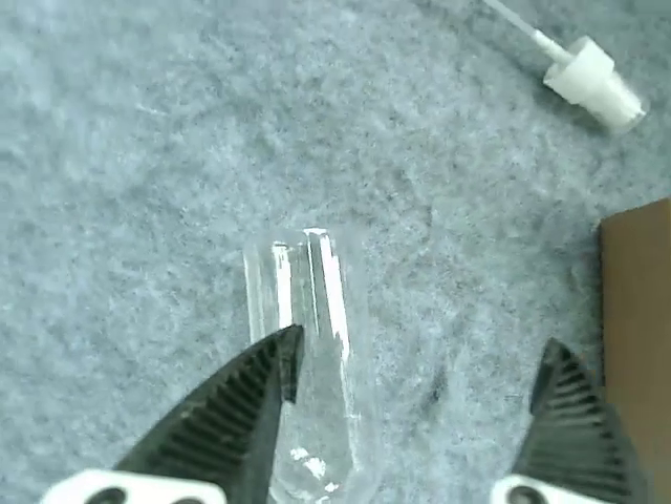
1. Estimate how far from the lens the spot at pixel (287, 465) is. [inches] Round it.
7 inches
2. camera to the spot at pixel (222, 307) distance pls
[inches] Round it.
7 inches
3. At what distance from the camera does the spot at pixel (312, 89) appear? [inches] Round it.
8 inches
